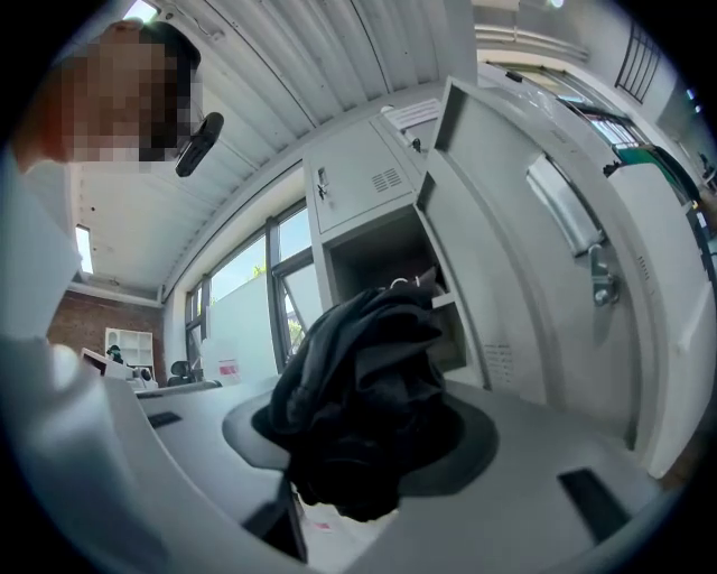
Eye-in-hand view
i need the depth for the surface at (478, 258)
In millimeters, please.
roughly 210 millimeters
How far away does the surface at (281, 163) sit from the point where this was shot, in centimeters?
roughly 127.1 centimeters
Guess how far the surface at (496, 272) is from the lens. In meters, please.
roughly 0.179 meters
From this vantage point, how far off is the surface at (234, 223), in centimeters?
roughly 158.5 centimeters
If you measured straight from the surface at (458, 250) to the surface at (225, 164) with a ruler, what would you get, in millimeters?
roughly 2153 millimeters
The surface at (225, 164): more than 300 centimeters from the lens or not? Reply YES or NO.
NO
